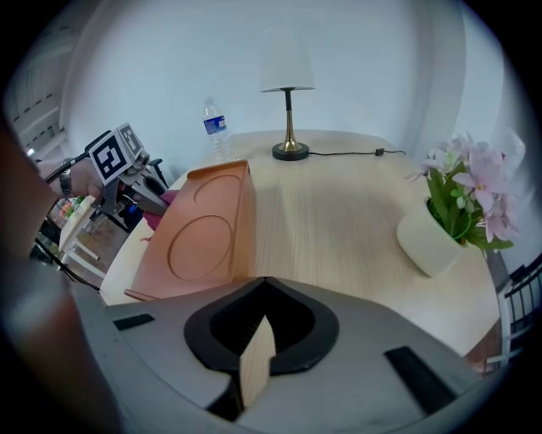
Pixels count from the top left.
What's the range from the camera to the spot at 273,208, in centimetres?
It's about 25.5 cm away.
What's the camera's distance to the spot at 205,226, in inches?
That's 5.8 in.
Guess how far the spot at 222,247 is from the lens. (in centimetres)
Depth: 13.1 cm.
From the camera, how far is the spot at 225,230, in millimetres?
Approximately 141 mm.
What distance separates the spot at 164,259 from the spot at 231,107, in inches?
I'd say 35.9 in.
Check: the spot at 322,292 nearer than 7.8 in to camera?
Yep
